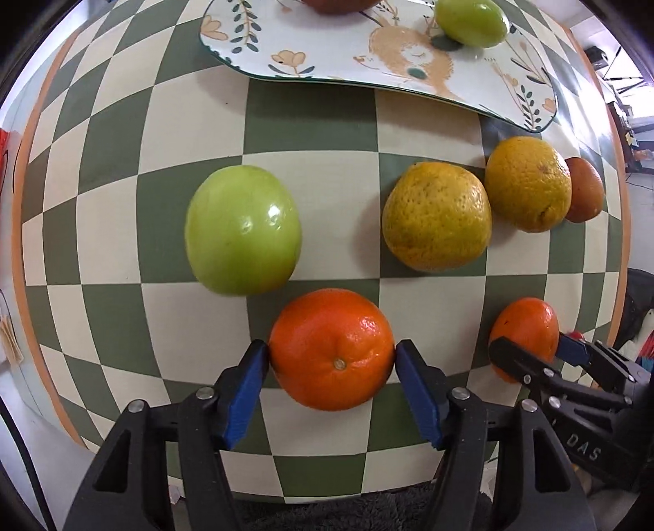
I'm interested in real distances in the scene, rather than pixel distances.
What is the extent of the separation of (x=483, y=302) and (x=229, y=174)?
172 millimetres

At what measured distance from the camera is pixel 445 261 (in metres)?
0.10

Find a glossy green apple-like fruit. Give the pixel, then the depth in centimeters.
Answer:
[243,229], 8.7 centimeters

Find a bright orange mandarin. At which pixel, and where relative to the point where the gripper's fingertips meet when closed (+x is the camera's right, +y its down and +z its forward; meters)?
(332,348), offset (0.001, -0.007, -0.036)

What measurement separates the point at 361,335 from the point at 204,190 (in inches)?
3.41

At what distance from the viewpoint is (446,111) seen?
127 mm

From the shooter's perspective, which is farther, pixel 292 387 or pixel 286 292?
pixel 286 292

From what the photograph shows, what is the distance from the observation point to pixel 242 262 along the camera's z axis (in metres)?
0.09

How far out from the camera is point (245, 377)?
8.3 centimetres

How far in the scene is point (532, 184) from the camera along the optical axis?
90 millimetres

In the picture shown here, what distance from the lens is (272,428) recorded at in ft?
0.53

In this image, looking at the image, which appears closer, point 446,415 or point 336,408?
point 446,415

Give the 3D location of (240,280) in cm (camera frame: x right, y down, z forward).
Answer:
(-3.5, 0.1, 9.5)

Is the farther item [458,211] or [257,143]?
[257,143]

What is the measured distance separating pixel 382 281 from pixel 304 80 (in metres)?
0.12

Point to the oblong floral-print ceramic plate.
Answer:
(327, 57)

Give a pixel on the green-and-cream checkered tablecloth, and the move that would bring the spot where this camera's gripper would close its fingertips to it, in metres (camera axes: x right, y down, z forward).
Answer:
[310, 123], offset (-0.011, -0.124, -0.005)

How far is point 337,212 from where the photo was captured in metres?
0.14

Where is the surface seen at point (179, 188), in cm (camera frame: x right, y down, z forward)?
(-9.2, -5.5, 12.7)

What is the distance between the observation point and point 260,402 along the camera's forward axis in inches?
6.12

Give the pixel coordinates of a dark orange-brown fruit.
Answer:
[584, 190]

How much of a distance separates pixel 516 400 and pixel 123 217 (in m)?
0.37
